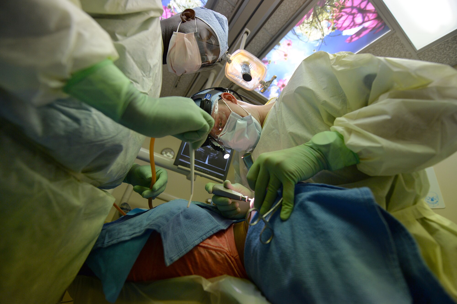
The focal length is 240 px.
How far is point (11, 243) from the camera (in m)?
0.368
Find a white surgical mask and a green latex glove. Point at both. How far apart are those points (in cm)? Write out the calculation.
White surgical mask: pixel (183, 53), depth ≈ 74.2 cm
Green latex glove: pixel (139, 105), depth ≈ 38.1 cm
Difference across the image ≈ 23.3 cm
Depth difference = 74.2 - 38.1 = 36.1 cm
Straight-line distance = sqrt(difference across the image^2 + depth difference^2) = sqrt(23.3^2 + 36.1^2) = 43.0 cm
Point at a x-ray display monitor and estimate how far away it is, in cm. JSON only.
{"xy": [205, 160], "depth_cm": 135.0}
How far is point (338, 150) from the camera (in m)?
0.480
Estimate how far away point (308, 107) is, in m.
0.617
